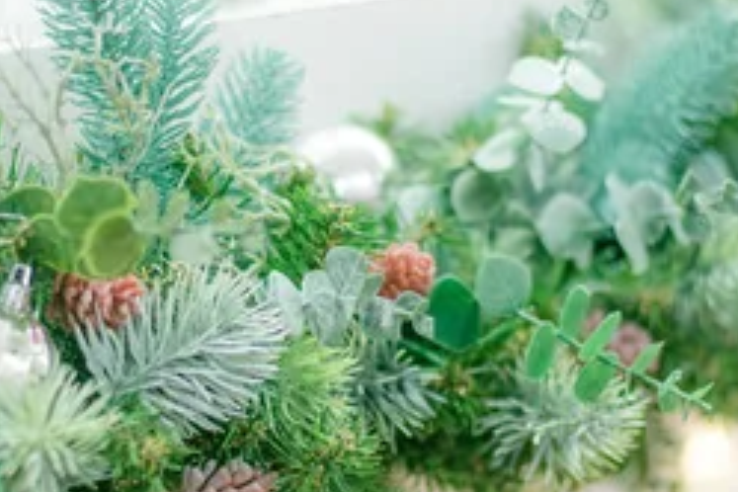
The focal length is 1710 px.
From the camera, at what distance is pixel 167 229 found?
1.98ft

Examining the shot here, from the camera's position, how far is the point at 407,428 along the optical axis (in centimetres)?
72

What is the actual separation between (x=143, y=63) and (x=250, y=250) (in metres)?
0.09

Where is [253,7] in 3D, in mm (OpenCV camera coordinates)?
(-59, -122, 881)

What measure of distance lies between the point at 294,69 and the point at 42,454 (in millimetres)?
248

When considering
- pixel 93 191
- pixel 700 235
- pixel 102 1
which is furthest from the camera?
pixel 700 235

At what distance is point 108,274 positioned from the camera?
580 millimetres

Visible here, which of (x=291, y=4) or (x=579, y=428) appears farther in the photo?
(x=291, y=4)

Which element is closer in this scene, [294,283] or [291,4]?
[294,283]

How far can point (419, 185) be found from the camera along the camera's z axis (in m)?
0.85

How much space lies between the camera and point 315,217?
2.33 feet

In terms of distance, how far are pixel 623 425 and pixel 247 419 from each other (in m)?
0.16

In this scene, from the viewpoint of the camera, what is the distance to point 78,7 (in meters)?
0.68

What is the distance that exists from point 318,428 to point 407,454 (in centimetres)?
14

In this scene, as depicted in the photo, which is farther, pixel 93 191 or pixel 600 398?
pixel 600 398

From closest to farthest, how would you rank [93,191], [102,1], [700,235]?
[93,191], [102,1], [700,235]

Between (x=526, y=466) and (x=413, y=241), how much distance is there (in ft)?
0.36

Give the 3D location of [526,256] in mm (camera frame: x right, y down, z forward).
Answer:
(75, 5, 818)

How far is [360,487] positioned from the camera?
2.25 feet

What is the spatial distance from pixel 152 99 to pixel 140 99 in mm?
14

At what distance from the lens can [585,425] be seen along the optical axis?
0.68 m

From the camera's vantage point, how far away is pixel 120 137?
675mm

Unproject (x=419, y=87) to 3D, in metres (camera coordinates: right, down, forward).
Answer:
(0.03, -0.09, 0.93)
